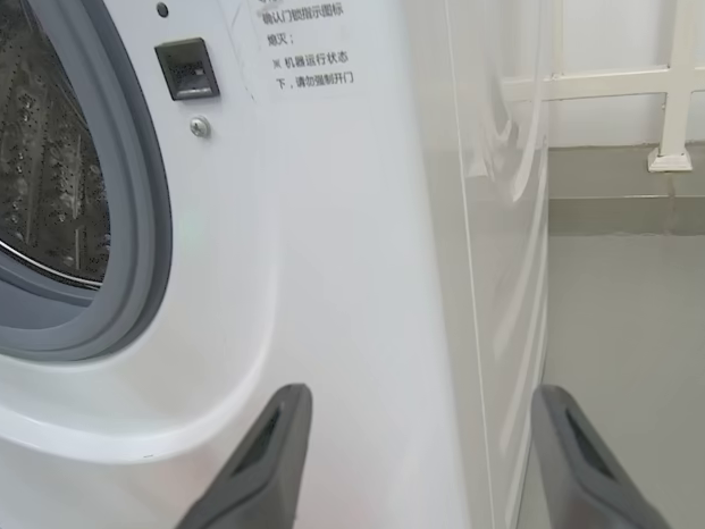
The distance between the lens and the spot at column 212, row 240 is 27.0 cm.
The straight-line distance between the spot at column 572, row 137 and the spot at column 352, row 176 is 97.2 cm.
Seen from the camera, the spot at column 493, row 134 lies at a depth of 29.1 cm.
